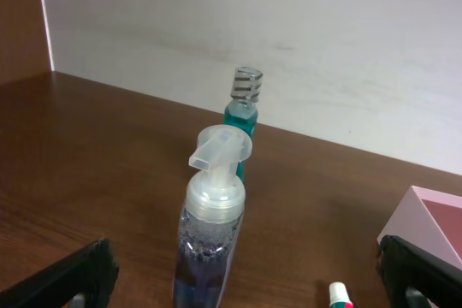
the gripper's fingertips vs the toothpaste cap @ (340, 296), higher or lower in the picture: higher
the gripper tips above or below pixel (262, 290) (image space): above
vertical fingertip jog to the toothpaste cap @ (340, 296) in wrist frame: down: 16.7cm
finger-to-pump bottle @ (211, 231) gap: 8.0cm
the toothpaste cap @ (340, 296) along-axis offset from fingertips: 10.8cm
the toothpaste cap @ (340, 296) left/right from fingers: right: 8.7cm
